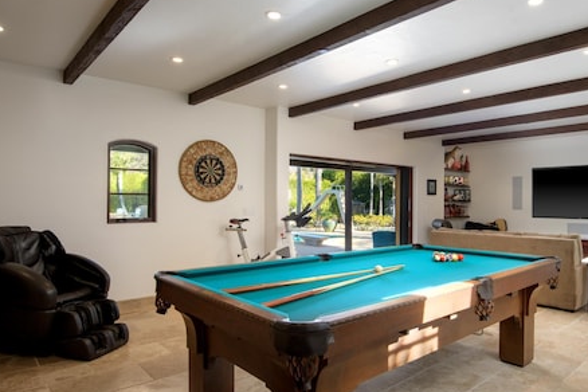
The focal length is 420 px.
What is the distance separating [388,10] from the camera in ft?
9.36

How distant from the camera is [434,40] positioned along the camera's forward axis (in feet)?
11.6

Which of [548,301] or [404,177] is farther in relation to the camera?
[404,177]

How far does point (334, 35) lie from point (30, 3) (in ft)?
7.23

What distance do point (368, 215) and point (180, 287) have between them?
601 centimetres

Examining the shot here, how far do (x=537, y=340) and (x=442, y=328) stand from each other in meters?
1.99

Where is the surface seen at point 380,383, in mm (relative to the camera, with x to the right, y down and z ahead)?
(619, 1325, 2876)

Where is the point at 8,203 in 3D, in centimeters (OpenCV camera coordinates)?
(-288, 8, 456)

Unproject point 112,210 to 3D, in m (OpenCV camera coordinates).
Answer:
(-2.14, 0.17, 5.21)

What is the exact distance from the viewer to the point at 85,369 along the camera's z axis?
3.34m

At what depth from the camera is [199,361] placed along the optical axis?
8.16ft

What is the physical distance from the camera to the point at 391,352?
1.97 meters

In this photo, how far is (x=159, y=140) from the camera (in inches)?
213

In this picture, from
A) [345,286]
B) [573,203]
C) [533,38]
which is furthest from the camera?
[573,203]

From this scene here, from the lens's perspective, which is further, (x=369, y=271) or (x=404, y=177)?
(x=404, y=177)

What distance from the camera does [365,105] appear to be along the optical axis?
19.6 feet

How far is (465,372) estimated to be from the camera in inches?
119

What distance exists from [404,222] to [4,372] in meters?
6.73

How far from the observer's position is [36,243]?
14.2ft

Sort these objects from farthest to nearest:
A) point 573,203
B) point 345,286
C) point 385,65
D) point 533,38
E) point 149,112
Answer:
point 573,203
point 149,112
point 385,65
point 533,38
point 345,286

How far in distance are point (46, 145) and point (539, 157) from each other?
8.48 meters

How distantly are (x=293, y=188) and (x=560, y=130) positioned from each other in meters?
5.10

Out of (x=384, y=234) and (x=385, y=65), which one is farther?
(x=384, y=234)
